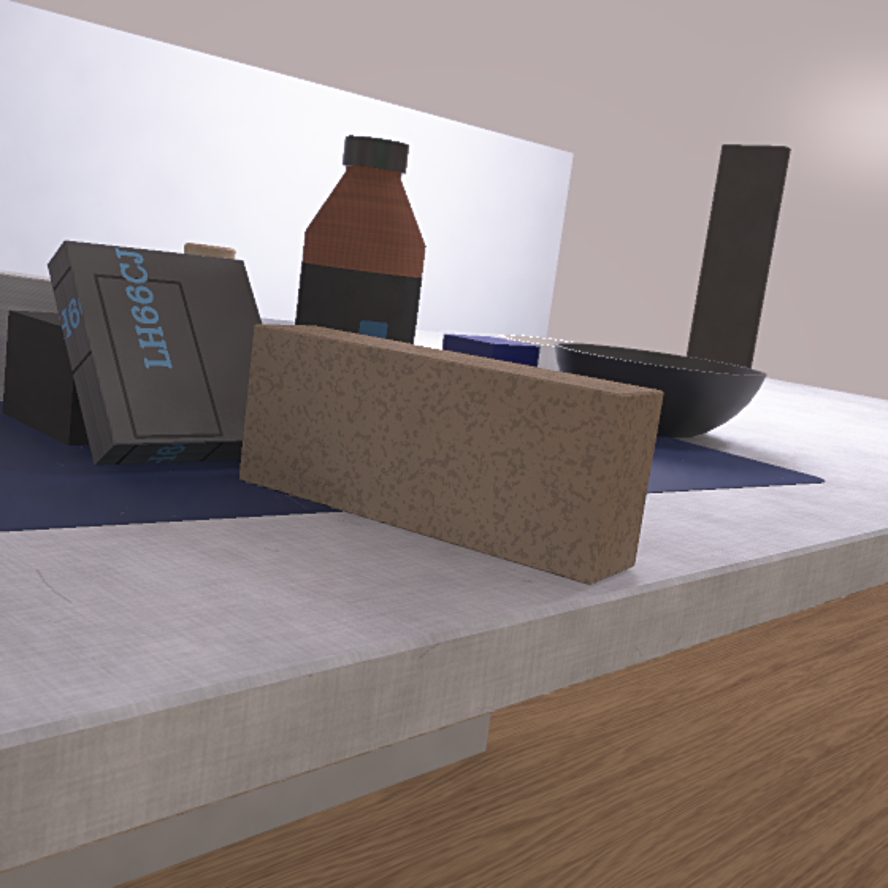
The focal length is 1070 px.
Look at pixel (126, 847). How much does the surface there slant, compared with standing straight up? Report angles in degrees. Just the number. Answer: 0
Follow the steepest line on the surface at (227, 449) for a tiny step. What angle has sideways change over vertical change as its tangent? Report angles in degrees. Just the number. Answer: 52
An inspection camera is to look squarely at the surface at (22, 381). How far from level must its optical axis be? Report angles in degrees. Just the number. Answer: 0
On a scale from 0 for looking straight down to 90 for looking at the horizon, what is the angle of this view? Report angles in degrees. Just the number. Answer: 80
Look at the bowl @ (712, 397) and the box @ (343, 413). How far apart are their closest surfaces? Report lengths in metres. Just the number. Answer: 0.28
